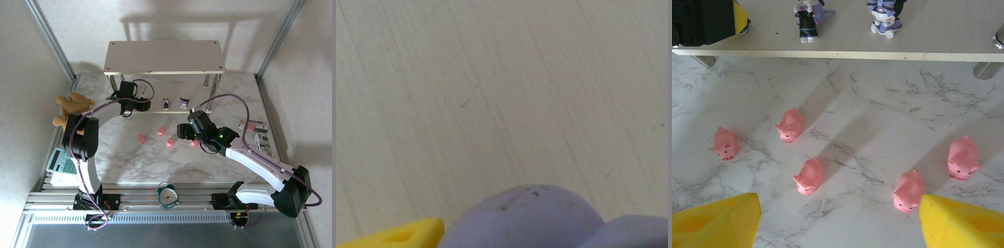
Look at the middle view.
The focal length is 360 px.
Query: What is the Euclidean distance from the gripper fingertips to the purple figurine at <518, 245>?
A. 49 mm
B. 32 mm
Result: B
